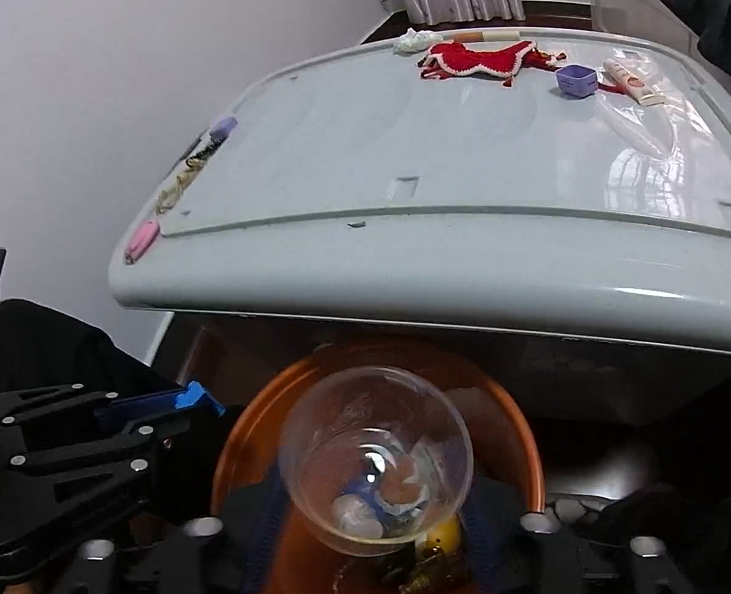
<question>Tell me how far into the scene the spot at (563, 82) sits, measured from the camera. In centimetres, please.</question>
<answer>26.2 cm</answer>
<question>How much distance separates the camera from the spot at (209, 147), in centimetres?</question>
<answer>41.3 cm</answer>
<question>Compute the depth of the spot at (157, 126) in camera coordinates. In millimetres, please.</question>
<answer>641 mm</answer>
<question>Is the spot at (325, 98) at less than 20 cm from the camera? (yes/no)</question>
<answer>No</answer>
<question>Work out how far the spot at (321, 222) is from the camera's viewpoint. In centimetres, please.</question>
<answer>25.1 cm</answer>
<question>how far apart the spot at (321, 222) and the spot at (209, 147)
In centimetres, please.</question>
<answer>26.7 cm</answer>
